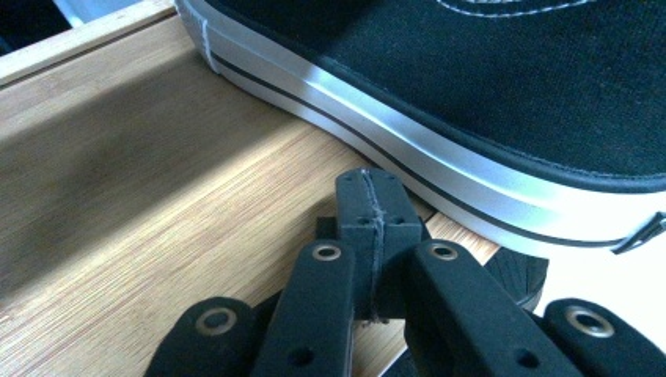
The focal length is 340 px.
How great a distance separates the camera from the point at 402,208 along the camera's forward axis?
0.273 feet

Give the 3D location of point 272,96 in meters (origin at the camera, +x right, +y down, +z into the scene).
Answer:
(-0.025, -0.038, 0.141)

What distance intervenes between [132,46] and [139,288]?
0.458 feet

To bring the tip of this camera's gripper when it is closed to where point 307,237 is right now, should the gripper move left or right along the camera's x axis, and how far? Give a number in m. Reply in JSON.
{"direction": "left", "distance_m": 0.018}

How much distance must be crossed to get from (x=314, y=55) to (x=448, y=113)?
0.163 feet

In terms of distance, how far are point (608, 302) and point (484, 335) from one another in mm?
299

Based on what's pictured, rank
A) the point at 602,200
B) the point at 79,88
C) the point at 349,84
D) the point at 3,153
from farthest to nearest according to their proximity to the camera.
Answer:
the point at 79,88, the point at 3,153, the point at 349,84, the point at 602,200

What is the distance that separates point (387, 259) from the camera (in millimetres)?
79

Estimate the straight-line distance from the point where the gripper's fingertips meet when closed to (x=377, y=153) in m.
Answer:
0.023

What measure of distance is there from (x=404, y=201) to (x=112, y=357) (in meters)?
0.091

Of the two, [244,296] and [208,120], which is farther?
[208,120]

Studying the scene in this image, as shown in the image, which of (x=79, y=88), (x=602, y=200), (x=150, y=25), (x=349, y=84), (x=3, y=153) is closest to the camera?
(x=602, y=200)

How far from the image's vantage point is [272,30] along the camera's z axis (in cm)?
12.4

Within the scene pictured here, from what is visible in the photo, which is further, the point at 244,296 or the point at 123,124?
the point at 123,124

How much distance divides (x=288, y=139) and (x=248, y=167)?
20 mm

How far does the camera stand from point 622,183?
86 mm

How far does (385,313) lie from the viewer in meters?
0.082

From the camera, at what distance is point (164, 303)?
102mm

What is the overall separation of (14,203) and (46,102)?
0.058 metres

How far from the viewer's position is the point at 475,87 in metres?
0.097

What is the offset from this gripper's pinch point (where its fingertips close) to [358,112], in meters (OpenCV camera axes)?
(-0.001, -0.033, 0.002)

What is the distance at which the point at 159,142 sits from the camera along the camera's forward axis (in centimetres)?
14.0

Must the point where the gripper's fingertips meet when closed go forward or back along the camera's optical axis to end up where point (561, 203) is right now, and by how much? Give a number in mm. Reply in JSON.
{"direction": "back", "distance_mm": 21}

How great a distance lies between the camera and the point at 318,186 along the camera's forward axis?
12.3cm

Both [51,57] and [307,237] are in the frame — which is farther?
[51,57]

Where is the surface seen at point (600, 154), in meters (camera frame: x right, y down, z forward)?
(0.069, -0.009, 0.087)

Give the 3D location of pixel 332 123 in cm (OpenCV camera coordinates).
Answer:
(0.0, -2.5, 12.8)
